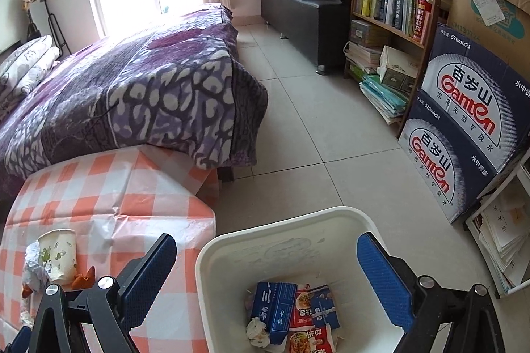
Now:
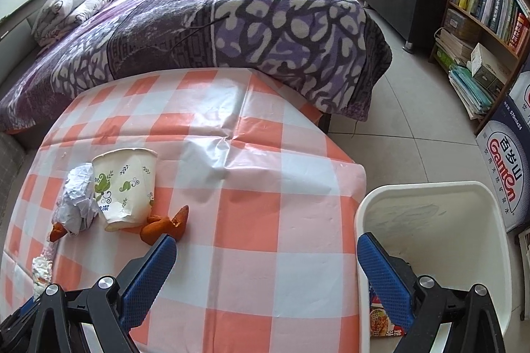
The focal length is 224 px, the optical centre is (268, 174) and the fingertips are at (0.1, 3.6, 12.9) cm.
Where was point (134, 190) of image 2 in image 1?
[63, 258]
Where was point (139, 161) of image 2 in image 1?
[64, 238]
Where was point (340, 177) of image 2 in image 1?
[189, 233]
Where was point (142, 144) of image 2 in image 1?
[68, 224]
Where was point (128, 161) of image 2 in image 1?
[58, 239]
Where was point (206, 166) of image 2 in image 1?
[102, 237]
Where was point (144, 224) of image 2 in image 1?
[72, 280]
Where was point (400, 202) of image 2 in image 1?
[255, 243]
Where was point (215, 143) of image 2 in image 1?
[108, 220]
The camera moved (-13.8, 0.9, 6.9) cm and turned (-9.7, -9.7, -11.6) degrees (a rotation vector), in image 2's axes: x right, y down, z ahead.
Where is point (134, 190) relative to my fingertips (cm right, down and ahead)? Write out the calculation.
Match in image 1: (63, 258)
Lens distortion: too large to triangulate
Depth ~ 18.9 cm
Right of the camera ~ -13.0 cm
Down from the camera ~ 1.6 cm
From the fingertips = (right, down, depth) - fingertips = (-13.0, 1.6, 18.9) - (0.1, 3.6, 12.9) = (-13.1, -2.0, 6.0) cm
Between the fingers? no
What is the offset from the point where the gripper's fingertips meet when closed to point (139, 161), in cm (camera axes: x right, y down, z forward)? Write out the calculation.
Match in image 1: (64, 238)
Lens distortion: too large to triangulate
Depth ~ 20.5 cm
Right of the camera ~ -13.3 cm
Down from the camera ~ -1.4 cm
From the fingertips = (right, down, depth) - fingertips = (-13.3, -1.4, 20.5) - (0.1, 3.6, 12.9) = (-13.4, -5.0, 7.6) cm
Between the fingers? no
